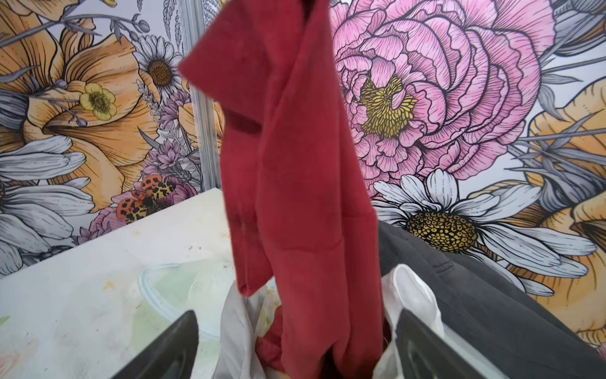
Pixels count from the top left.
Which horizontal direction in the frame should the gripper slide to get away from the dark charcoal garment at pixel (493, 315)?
left
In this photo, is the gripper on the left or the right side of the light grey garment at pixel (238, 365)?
right
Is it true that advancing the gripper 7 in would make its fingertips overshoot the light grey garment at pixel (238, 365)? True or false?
true
